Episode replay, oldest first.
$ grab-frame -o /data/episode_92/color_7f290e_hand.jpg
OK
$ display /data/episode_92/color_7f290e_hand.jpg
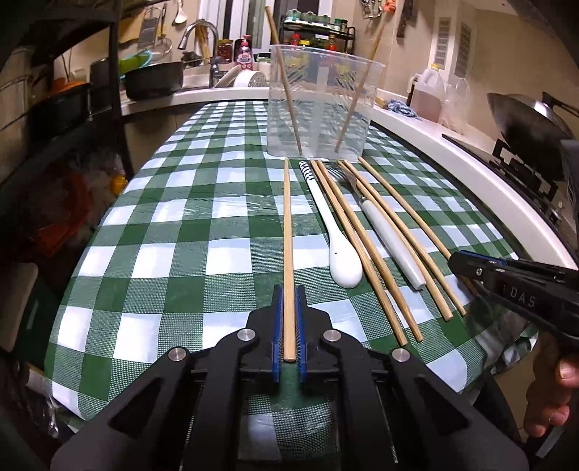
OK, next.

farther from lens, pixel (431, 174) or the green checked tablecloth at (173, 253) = pixel (431, 174)
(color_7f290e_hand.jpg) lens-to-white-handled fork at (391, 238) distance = 166 millimetres
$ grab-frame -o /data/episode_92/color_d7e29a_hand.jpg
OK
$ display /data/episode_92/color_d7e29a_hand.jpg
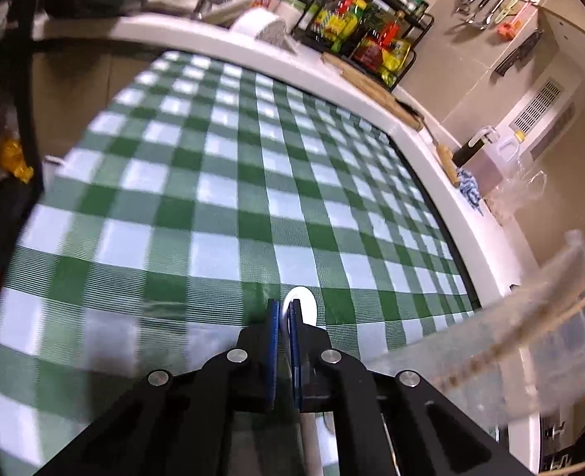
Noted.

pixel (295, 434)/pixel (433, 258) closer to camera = pixel (295, 434)
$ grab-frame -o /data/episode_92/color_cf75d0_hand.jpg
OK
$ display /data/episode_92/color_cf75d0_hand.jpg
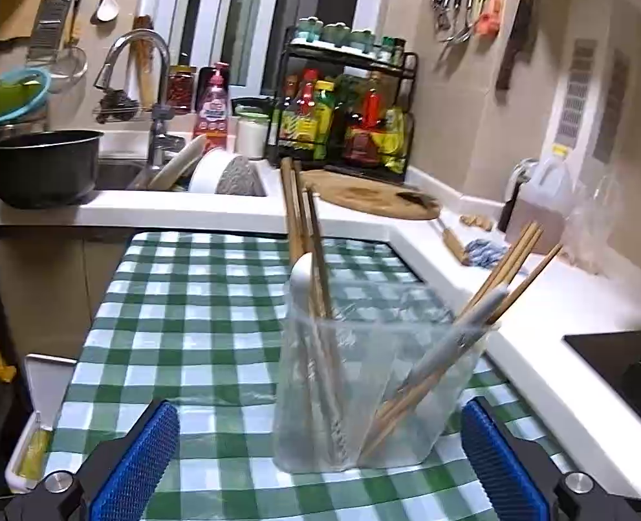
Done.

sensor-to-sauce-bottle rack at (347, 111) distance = 1133 millimetres
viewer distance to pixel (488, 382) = 439 millimetres
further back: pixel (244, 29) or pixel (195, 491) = pixel (244, 29)
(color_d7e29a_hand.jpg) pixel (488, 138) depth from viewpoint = 534 millimetres
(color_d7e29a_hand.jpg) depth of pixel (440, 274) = 292 millimetres
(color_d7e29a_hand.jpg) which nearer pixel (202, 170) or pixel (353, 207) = pixel (202, 170)
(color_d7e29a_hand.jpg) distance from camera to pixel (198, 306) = 129 millimetres
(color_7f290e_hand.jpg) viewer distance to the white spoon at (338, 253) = 147 millimetres
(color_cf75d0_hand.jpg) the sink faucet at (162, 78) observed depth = 935 millimetres
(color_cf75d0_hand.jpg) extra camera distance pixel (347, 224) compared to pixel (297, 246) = 510 millimetres
